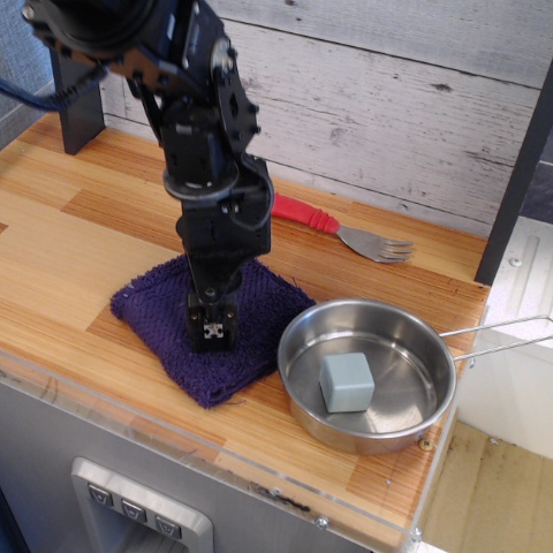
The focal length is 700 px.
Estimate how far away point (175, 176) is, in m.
0.355
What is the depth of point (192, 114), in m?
0.338
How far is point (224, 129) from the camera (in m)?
0.326
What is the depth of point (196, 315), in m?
0.377
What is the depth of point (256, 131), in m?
0.363
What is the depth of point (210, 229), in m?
0.371
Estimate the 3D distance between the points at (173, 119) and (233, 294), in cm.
10.1
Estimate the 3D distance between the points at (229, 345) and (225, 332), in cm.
1.2
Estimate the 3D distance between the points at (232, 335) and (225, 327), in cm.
1.0
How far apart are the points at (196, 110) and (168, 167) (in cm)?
3.2
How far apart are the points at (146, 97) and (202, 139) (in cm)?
3.3
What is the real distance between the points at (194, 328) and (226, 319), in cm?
1.9
